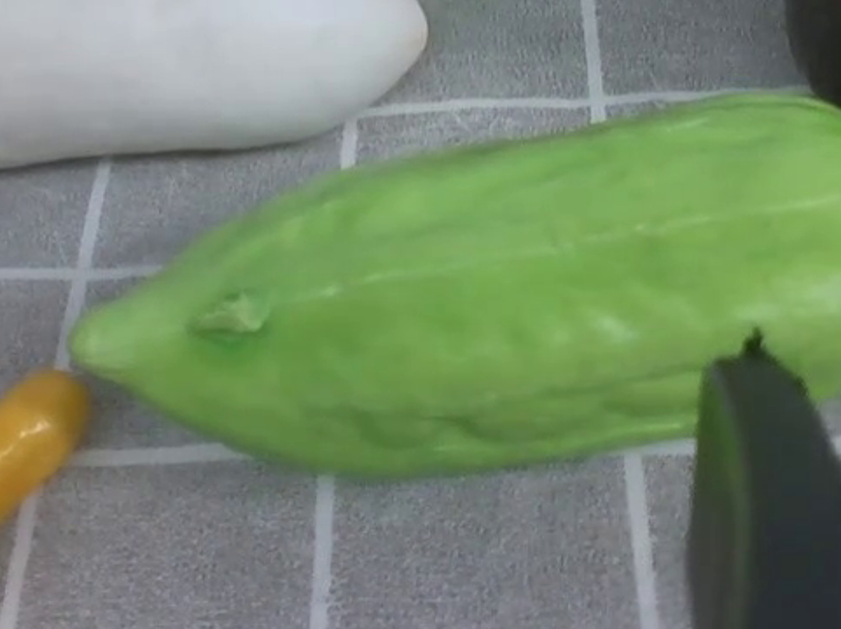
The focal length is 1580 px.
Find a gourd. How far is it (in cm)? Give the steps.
Location: (523, 292)
Opposite edges: (472, 146), (534, 465)
Size in the image = sqrt((534 - 472)^2 + (465 - 146)^2) = 325 px
True size ≈ 4.8 cm
Distance from the camera = focal length * true size / size in the image = 1580 * 4.8 / 325 = 23.3 cm
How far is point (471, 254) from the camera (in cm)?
22.8
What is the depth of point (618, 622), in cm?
23.2
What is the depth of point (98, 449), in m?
0.265
